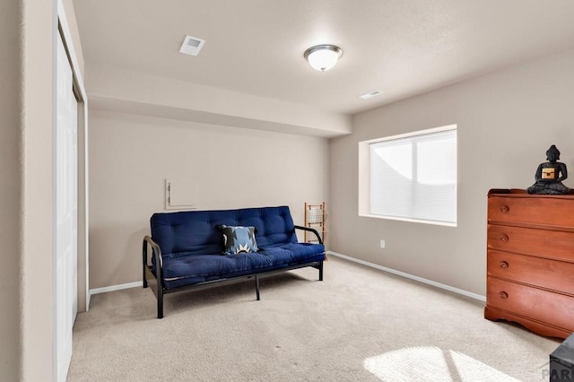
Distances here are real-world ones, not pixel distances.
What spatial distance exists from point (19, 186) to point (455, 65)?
3.46 m

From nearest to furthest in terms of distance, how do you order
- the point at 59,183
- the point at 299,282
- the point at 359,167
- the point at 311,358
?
the point at 59,183 → the point at 311,358 → the point at 299,282 → the point at 359,167

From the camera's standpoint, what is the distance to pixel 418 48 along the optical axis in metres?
2.66

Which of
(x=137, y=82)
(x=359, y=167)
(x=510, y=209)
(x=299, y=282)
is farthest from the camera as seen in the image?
(x=359, y=167)

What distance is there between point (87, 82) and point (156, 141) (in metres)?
1.03

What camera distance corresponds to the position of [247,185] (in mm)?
4535

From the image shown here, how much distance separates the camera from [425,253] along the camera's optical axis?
3838mm

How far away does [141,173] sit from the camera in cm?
374

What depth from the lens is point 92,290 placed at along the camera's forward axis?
11.4 ft

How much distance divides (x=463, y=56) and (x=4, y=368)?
3554 millimetres

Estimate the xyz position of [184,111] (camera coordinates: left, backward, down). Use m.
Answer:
(1.23, -3.59, -0.95)

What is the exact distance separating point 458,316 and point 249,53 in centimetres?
314

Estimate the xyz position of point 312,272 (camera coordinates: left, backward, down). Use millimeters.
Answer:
(-369, -4328, 1173)

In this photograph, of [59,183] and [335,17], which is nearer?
[59,183]

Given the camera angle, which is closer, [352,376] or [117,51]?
[352,376]

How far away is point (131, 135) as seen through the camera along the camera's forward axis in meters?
3.68

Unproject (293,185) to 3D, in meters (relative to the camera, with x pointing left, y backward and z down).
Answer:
(-0.11, -5.01, -0.10)

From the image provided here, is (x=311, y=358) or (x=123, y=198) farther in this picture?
(x=123, y=198)

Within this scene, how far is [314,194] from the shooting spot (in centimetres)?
526

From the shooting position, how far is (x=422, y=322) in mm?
2699

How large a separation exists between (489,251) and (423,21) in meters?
2.13

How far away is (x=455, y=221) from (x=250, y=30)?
10.5ft

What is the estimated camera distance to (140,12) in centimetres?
215
